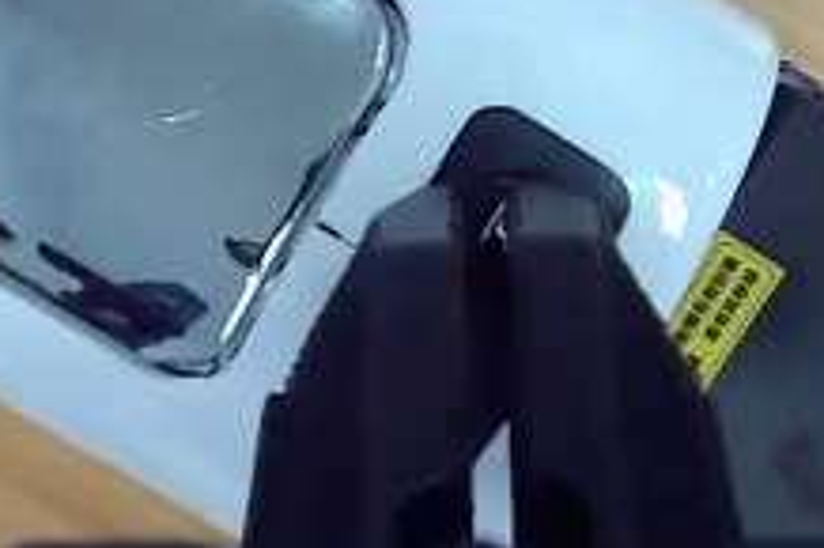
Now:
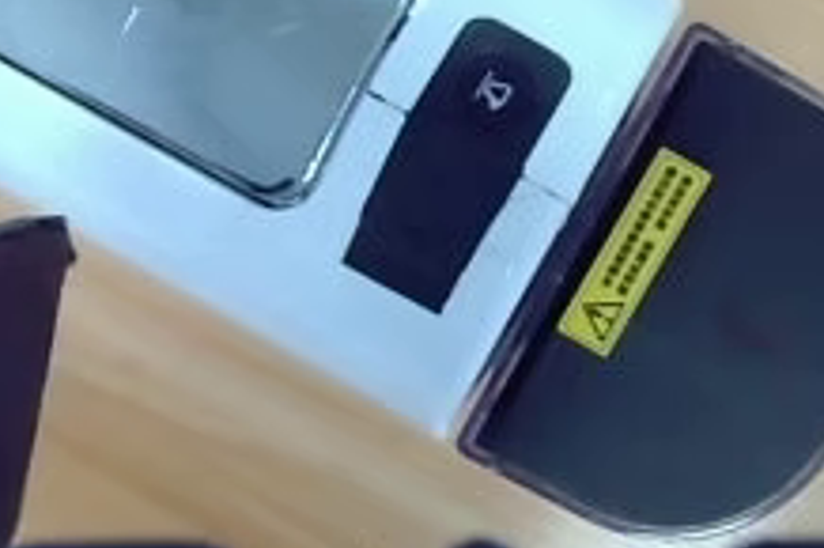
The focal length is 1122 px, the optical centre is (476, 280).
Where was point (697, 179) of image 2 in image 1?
[765, 275]
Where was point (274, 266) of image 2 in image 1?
[171, 450]
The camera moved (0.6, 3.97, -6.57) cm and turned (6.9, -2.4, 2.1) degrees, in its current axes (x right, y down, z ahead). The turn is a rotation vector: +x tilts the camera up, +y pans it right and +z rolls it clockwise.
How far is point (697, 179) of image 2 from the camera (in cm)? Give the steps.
Match in image 1: (765, 275)
Lens distortion: small
Corrected for the turn = (765, 275) rotated by (-6.9, 2.4, -2.1) degrees = (820, 400)
Disparity in y = 400 - 179 = 221 px
Pixels from centre = 400 - 280 = 120 px
Depth = (focal length · move down - pixels from centre · move ahead) / disparity = (1122 · 3.97 - 120 · (-6.57)) / 221 = (4454.34 - (-788.4)) / 221 = 5242.74 / 221 = 23.7 cm
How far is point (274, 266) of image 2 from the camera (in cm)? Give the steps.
Match in image 1: (171, 450)
Lens distortion: small
Corrected for the turn = (171, 450) rotated by (-6.9, 2.4, -2.1) degrees = (223, 599)
Disparity in y = 599 - 266 = 333 px
Pixels from centre = 599 - 280 = 319 px
Depth = (focal length · move down - pixels from centre · move ahead) / disparity = (1122 · 3.97 - 319 · (-6.57)) / 333 = (4454.34 - (-2095.83)) / 333 = 6550.17 / 333 = 19.7 cm
